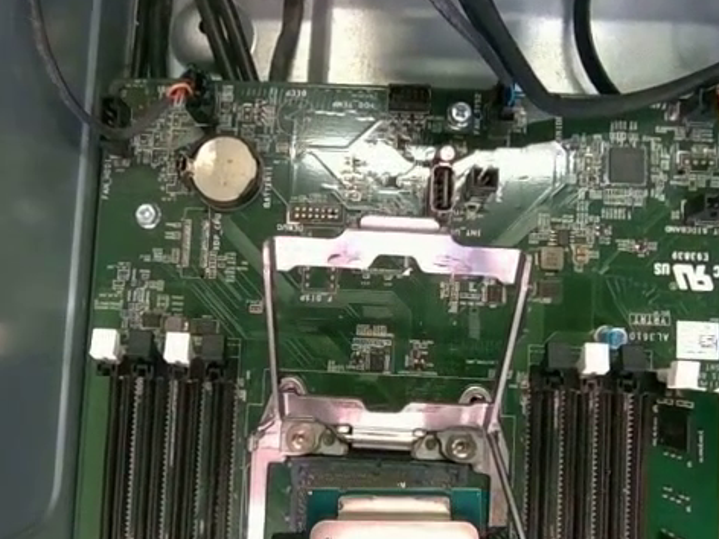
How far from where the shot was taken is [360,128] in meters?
0.190

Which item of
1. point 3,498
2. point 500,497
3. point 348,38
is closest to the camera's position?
point 3,498

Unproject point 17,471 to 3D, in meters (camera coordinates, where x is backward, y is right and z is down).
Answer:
(-0.150, -0.088, 0.052)

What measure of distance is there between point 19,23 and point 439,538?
0.161 meters

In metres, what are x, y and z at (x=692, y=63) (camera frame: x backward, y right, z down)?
(-0.206, 0.111, -0.069)

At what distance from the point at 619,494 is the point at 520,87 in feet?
0.387

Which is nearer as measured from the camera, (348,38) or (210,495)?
(210,495)

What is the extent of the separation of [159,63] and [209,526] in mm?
152

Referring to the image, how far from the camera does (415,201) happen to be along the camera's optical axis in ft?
0.612

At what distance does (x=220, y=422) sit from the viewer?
0.176m

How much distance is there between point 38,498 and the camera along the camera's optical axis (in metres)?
0.160

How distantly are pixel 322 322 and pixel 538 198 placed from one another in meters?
0.076

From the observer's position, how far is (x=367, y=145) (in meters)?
0.189

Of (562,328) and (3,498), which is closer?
(3,498)

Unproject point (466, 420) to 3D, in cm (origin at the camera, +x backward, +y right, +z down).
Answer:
(-17.1, 3.1, 4.3)

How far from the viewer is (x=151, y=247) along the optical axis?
0.609 ft

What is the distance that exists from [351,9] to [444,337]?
11.6cm

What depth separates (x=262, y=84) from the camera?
19.3cm

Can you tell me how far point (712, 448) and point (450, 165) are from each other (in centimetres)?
10.5

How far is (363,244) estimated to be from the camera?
0.137m

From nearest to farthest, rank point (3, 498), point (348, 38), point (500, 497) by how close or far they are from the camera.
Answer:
point (3, 498) → point (500, 497) → point (348, 38)

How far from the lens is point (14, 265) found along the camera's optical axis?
148 mm
